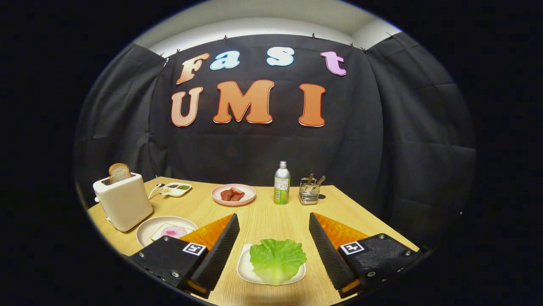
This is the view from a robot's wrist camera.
The surface at (354, 117) has a depth from the camera of seventy-four centimetres.
The surface at (252, 157) has a depth from the camera of eighty-two centimetres.
The surface at (263, 103) has a depth from the camera of seventy-five centimetres.
The surface at (221, 93) has a depth from the camera of seventy-five centimetres.
The surface at (311, 72) has a depth from the camera of seventy centimetres.
The surface at (170, 140) has a depth from the camera of eighty-five centimetres.
